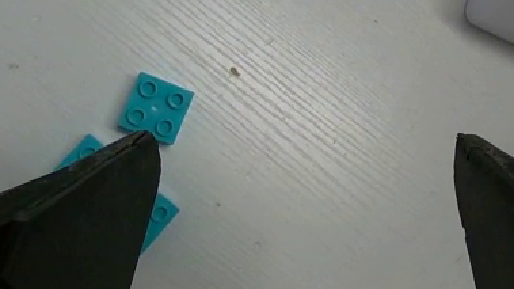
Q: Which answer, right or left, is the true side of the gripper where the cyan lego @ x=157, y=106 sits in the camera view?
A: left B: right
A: A
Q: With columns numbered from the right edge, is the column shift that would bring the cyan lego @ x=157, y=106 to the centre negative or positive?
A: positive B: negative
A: B
